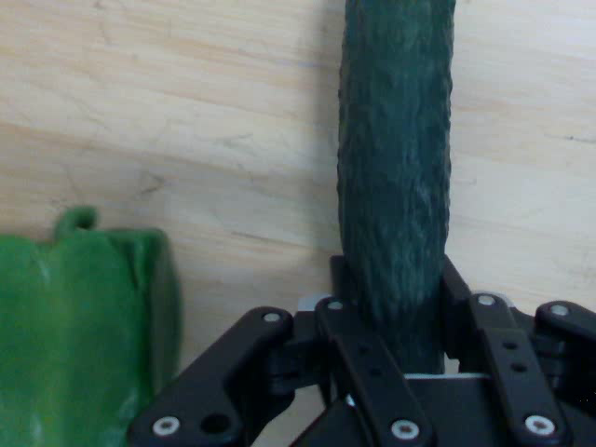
How far from the camera would you say the cucumber @ column 396, row 167 is in centimeters?
The range from the camera to the cucumber @ column 396, row 167 is 15.9 cm.
does point column 405, row 155 exceed 20 cm in distance from the camera
no
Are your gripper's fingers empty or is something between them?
Something is between them: the end of a long, dark green vegetable.
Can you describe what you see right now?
A black gripper is around the lower end of a dark green cucumber over a light wooden surface, with a green bell pepper to the left.
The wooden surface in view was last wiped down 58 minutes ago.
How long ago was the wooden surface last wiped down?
58 minutes ago
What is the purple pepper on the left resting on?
The pepper on the left is green, not purple, and it's on a light wooden surface.
